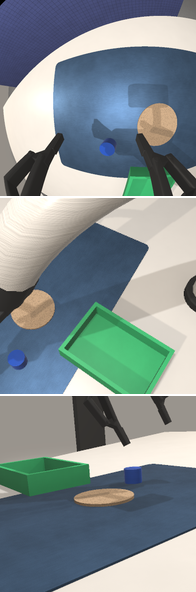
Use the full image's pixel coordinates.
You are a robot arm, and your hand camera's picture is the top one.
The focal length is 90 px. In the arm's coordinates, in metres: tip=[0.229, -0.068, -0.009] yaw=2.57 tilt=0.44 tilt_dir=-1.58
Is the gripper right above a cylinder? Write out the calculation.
Cylinder: at (108, 147)
Spot straight below the gripper: (112, 124)
Error right in the image ≈ -0.002 m
Error up in the image ≈ -0.041 m
Image right, in the arm's axes = (cos(yaw), sin(yaw)) = (cos(2.57), sin(2.57)) = (-0.841, 0.541)
Image up, in the arm's axes = (-sin(yaw), cos(yaw)) = (-0.541, -0.841)
Move = error right × image right + error up × image up = -0.002 × (-0.841, 0.541) + (-0.041) × (-0.541, -0.841) = (0.024, 0.033) m
Target = tip + move = (0.229, -0.068) + (0.024, 0.033) = (0.253, -0.035) m
Distance to move = √(0.024² + 0.033²) = 0.041 m
Lined up (within 0.02 m)? 0.041 ≥ 0.02, so no
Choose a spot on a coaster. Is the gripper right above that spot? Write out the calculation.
Coaster: at (157, 124)
Spot straight below the gripper: (112, 124)
Error right in the image ≈ 0.093 m
Error up in the image ≈ 0.000 m
Image right, in the arm's axes = (cos(yaw), sin(yaw)) = (cos(2.57), sin(2.57)) = (-0.841, 0.541)
Image up, in the arm's axes = (-sin(yaw), cos(yaw)) = (-0.541, -0.841)
Move = error right × image right + error up × image up = 0.093 × (-0.841, 0.541) + 0.000 × (-0.541, -0.841) = (-0.078, 0.050) m
Target = tip + move = (0.229, -0.068) + (-0.078, 0.050) = (0.151, -0.018) m
Distance to move = √((-0.078)² + 0.050²) = 0.093 m
Lined up (within 0.02 m)? 0.093 ≥ 0.02, so no
